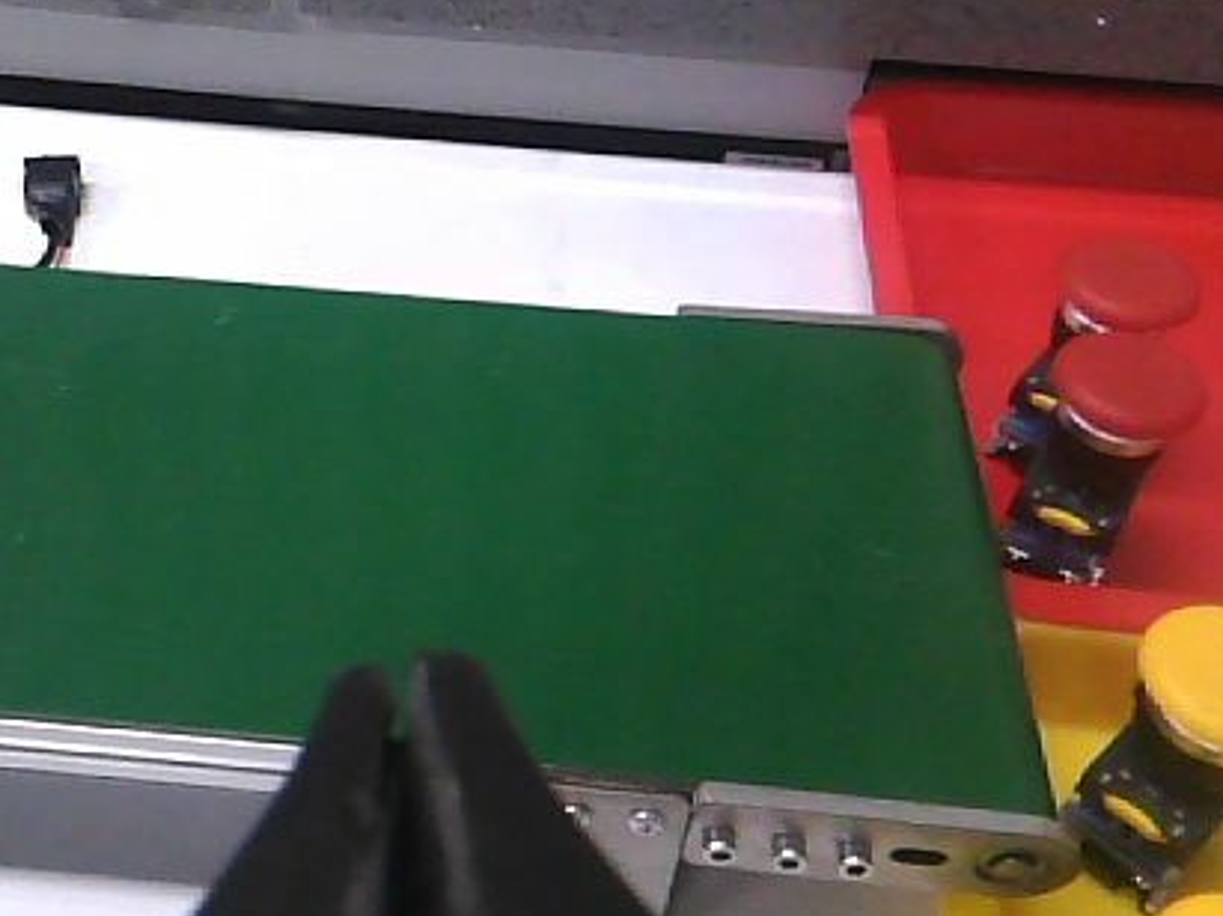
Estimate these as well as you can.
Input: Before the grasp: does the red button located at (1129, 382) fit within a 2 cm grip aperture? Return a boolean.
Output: False
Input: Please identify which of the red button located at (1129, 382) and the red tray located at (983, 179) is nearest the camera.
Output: red button
